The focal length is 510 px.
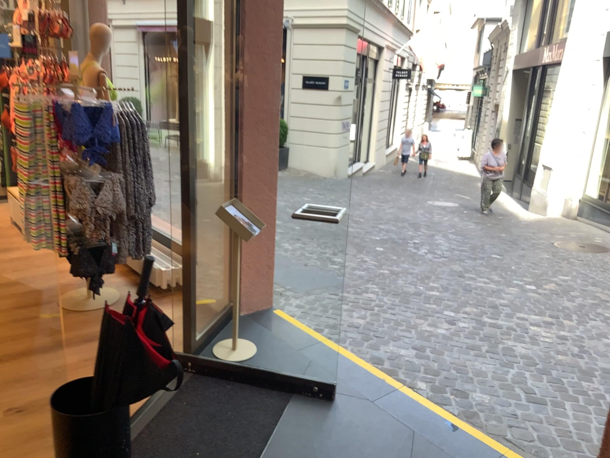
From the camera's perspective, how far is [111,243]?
10.7 ft

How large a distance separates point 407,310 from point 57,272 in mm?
2835

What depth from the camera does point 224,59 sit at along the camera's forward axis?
304cm

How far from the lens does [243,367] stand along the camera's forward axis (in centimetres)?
275

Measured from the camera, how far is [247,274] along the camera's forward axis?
11.2 feet

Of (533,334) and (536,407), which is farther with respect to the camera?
(533,334)

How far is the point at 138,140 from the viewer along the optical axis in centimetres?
328

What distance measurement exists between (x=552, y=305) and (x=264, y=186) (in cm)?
307

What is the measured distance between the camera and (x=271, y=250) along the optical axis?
3.52 meters

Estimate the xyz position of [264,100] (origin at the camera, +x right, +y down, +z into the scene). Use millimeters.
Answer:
(-215, -782, 3107)

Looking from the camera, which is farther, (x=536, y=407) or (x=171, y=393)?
(x=536, y=407)

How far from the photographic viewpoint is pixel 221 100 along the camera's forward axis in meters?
3.12

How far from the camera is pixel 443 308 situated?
4.35 m

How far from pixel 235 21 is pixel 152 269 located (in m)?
1.89

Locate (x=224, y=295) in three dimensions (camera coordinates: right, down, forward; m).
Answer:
(-0.52, 0.45, 3.50)

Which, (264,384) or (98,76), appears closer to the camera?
(264,384)

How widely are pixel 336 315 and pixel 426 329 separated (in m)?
0.68

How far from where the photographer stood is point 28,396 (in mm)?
2514

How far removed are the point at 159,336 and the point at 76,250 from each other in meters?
1.89

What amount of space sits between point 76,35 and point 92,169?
1809 mm

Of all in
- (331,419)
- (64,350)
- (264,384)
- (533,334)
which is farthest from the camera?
(533,334)

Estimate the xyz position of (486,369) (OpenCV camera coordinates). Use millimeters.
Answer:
(1146, 864, 3152)

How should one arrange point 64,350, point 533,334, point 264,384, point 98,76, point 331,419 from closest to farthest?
point 331,419, point 264,384, point 64,350, point 98,76, point 533,334
